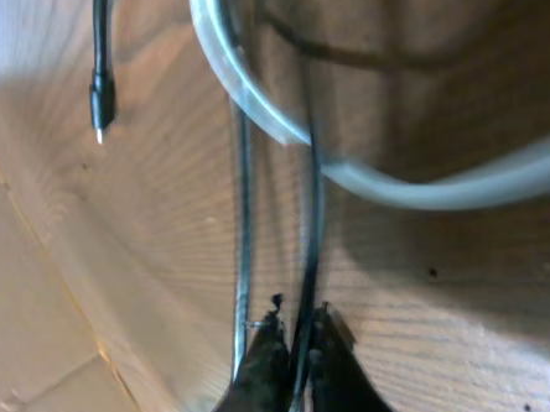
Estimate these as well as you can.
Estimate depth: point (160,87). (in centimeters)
about 14.6 centimeters
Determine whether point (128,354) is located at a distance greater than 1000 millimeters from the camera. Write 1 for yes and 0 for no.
0
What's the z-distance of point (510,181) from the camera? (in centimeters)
about 6.7 centimeters
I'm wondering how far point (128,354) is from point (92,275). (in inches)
about 6.2 inches
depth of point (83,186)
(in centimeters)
about 30.7 centimeters
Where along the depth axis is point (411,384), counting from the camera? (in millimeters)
about 113 millimeters
